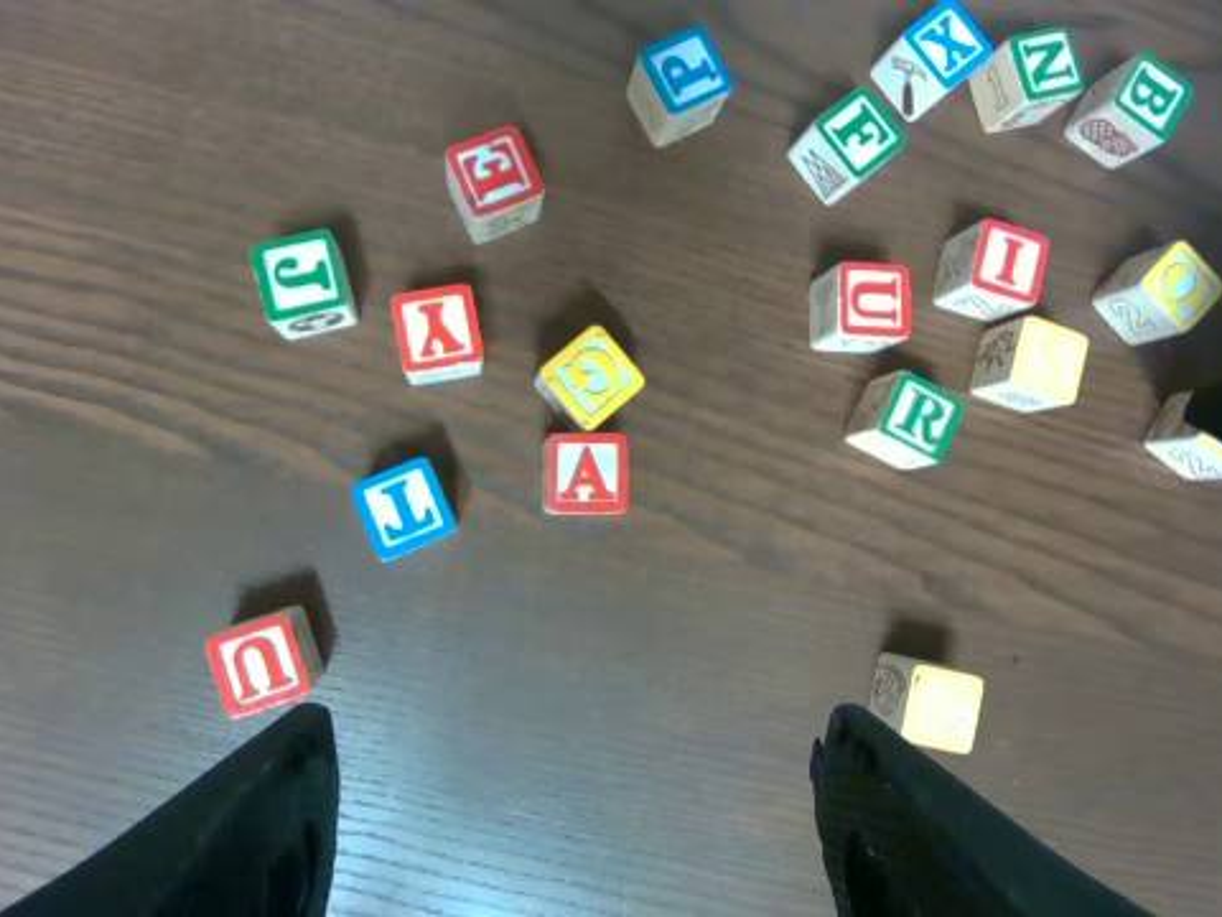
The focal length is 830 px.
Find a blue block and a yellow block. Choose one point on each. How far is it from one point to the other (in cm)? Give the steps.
Blue block: pixel (403, 508), depth ≈ 30.2 cm
Yellow block: pixel (591, 380), depth ≈ 31.3 cm
Offset in the image plane ≈ 8.4 cm
Depth offset = 31.3 - 30.2 = 1.1 cm
Straight-line distance = √(offset in the image plane² + depth offset²) = √(8.4² + 1.1²) = 8.5 cm
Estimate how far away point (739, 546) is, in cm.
34.7
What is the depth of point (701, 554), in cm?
34.5
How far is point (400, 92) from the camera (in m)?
0.343
